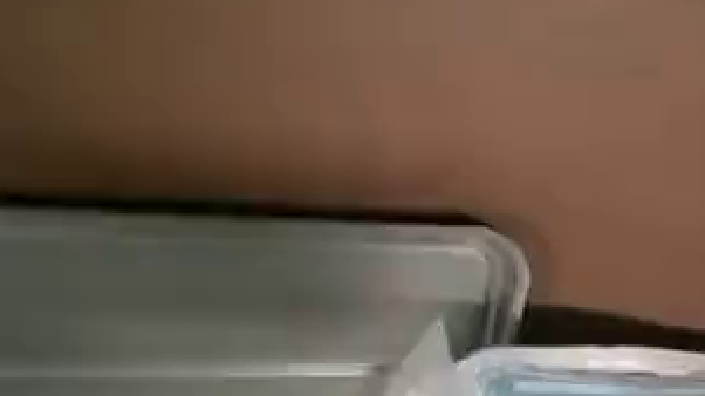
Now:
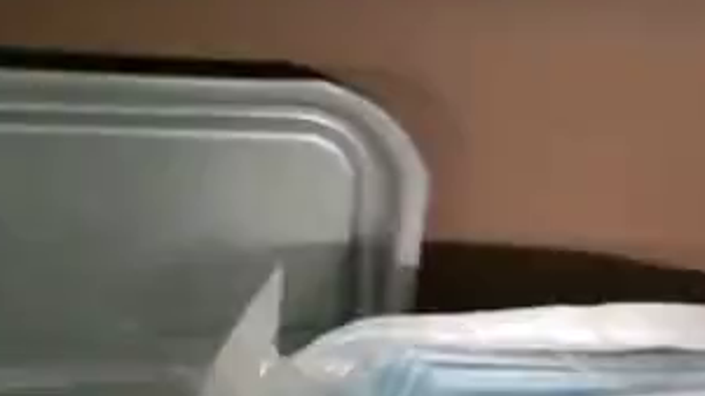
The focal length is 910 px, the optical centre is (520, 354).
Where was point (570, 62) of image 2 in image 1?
[605, 216]
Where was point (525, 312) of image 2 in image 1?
[576, 346]
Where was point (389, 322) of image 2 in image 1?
[499, 351]
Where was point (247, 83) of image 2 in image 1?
[443, 227]
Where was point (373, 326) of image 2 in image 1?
[491, 353]
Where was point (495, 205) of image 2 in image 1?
[562, 287]
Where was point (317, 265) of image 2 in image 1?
[466, 317]
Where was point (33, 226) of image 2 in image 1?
[332, 293]
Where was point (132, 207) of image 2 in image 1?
[380, 285]
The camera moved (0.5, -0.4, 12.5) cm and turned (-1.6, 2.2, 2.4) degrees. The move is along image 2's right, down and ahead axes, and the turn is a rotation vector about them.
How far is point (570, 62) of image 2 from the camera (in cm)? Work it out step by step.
In image 1: (605, 216)
Lens distortion: small
With the camera's turn undone = (605, 216) rotated by (1.6, -2.2, -2.4) degrees = (564, 188)
Disparity in y = 188 - 62 = 126 px
Pixels from centre = 188 - 354 = -166 px
Depth = (focal length * move down - pixels from centre * move ahead) / disparity = (910 * (-0.4) - (-166) * 12.5) / 126 = (-364 - (-2075)) / 126 = 1711 / 126 = 13.6 cm
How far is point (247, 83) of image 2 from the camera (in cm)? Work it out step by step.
In image 1: (443, 227)
Lens distortion: small
With the camera's turn undone = (443, 227) rotated by (1.6, -2.2, -2.4) degrees = (401, 205)
Disparity in x = 401 - 247 = 154 px
Pixels from centre = 401 - 520 = -119 px
Depth = (focal length * move right - pixels from centre * move ahead) / disparity = (910 * 0.5 - (-119) * 12.5) / 154 = (455 - (-1487.5)) / 154 = 1942.5 / 154 = 12.6 cm
